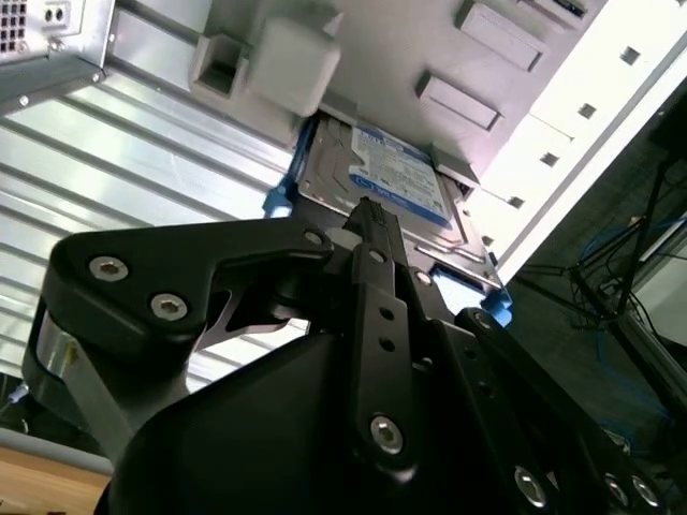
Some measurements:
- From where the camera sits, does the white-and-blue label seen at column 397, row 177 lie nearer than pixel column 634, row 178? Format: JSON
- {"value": true}
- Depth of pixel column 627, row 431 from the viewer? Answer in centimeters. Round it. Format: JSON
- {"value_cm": 170}
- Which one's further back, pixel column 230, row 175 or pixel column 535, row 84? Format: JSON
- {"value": "pixel column 230, row 175"}
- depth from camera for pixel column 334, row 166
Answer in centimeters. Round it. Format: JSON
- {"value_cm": 20}
